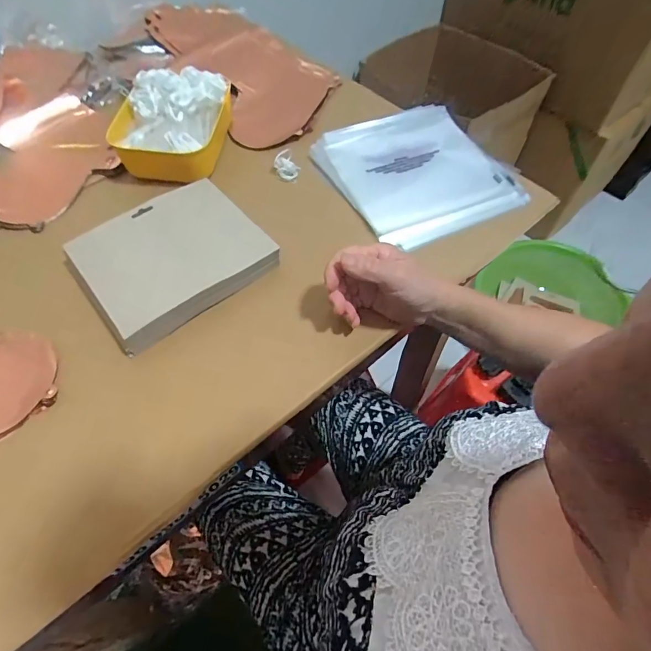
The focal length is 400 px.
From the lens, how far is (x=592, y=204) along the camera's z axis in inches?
67.77

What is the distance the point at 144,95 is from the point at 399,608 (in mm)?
619

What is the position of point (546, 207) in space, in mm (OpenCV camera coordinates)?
(294, -157, 534)

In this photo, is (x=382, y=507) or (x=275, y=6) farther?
(x=275, y=6)

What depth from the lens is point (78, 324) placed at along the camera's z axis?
0.42 m

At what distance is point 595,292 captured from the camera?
1.40 metres

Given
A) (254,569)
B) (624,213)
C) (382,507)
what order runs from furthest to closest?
(624,213) > (254,569) > (382,507)

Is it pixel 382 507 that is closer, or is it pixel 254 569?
pixel 382 507

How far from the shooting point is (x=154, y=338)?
413mm

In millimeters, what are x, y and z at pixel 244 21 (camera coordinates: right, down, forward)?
(-156, -582, 765)

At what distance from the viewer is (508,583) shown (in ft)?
0.60

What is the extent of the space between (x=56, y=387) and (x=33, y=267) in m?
0.18

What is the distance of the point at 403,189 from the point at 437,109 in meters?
0.16

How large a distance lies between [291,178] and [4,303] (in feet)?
1.26

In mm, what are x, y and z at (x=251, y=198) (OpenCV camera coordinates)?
(-112, -191, 596)

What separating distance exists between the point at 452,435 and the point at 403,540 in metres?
0.10

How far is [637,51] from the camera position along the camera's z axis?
1284 mm

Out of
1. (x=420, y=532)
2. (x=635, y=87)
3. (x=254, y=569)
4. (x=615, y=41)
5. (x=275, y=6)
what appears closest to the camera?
(x=420, y=532)

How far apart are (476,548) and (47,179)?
0.65 meters

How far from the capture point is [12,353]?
40.6cm

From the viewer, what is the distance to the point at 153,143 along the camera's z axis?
513 mm

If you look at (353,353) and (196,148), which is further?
(196,148)

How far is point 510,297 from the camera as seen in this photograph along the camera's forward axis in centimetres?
144.8
